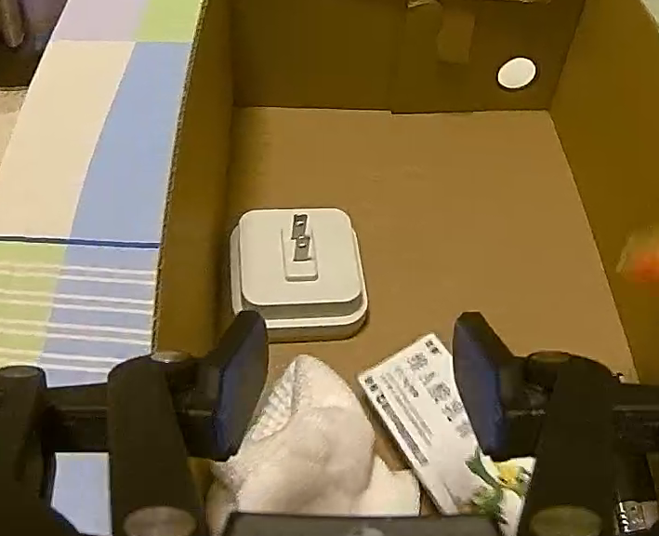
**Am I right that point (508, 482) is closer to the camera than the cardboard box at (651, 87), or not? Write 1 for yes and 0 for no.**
1

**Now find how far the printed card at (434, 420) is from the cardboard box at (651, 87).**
roughly 18.7 centimetres

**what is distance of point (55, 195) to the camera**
About 38.1 centimetres from the camera.

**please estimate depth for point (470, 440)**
The camera is 26.1 centimetres from point (470, 440).

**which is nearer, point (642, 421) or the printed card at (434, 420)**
Going with point (642, 421).

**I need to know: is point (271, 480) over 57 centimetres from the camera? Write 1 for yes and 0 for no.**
0

